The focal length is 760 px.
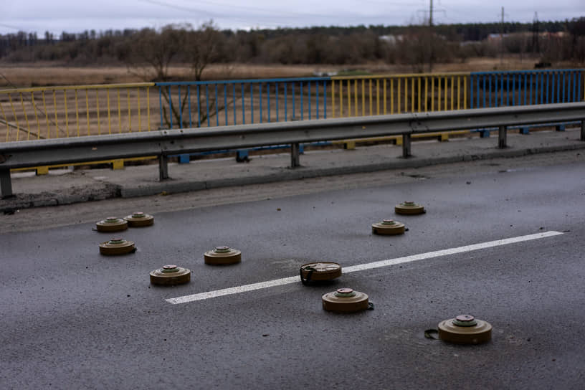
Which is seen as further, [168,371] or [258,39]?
[258,39]

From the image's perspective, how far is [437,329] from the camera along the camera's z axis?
174 inches

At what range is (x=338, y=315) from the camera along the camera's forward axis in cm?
475

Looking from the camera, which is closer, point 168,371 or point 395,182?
point 168,371

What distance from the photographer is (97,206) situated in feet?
29.6

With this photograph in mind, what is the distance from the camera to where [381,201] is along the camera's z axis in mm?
8992

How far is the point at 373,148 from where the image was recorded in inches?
538

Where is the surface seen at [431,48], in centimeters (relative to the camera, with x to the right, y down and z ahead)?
(876, -921, 4747)

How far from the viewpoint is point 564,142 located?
13859 millimetres

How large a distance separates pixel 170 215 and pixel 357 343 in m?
4.53

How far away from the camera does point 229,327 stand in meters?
4.59

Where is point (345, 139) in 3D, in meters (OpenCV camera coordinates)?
(0.81, -0.86, 11.66)

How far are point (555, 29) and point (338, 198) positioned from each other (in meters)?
16.8

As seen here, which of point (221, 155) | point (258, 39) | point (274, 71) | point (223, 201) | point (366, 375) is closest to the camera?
point (366, 375)

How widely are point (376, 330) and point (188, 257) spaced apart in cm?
244

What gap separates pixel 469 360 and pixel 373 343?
0.55 metres

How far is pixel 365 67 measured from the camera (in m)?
66.1

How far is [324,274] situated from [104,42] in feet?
113

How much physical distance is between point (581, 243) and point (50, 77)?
29.6 m

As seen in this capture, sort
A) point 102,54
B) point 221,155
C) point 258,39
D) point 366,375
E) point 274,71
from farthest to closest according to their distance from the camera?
1. point 258,39
2. point 274,71
3. point 102,54
4. point 221,155
5. point 366,375

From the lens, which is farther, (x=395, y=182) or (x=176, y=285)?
(x=395, y=182)

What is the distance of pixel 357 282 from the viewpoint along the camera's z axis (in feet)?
18.0

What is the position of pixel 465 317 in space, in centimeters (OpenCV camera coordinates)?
(99, 70, 431)
